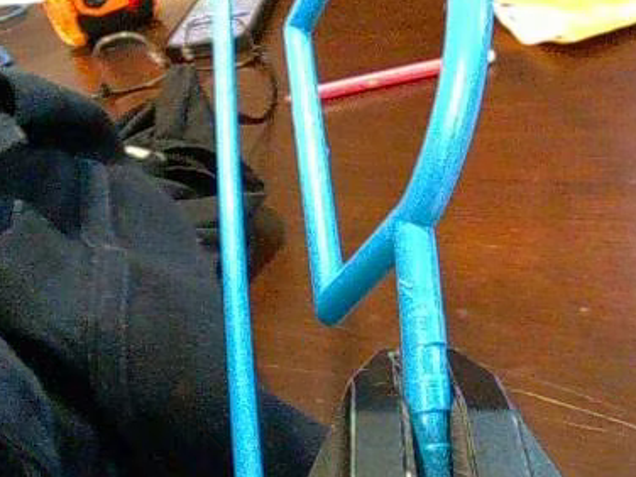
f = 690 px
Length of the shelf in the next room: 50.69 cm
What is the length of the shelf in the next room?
The shelf in the next room is 50.69 cm long.
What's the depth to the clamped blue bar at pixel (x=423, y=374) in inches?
4
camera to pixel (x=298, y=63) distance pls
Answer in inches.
8
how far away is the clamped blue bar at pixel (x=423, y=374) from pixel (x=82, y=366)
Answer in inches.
5
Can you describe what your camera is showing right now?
A bent, shiny blue rod is held in dark gripper jaws above a brown wooden surface, with a straight blue rod, dark fabric, a pinkish-red stick and a few other items around it.
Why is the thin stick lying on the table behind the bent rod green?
That stick isn't green; it is pinkish-red.
